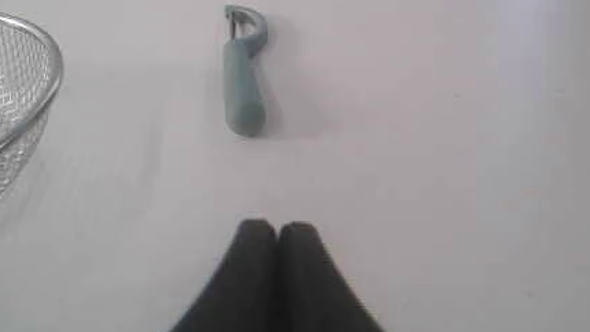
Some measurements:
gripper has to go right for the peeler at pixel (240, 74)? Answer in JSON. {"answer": false}
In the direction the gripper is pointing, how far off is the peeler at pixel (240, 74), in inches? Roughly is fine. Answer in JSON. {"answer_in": 12}
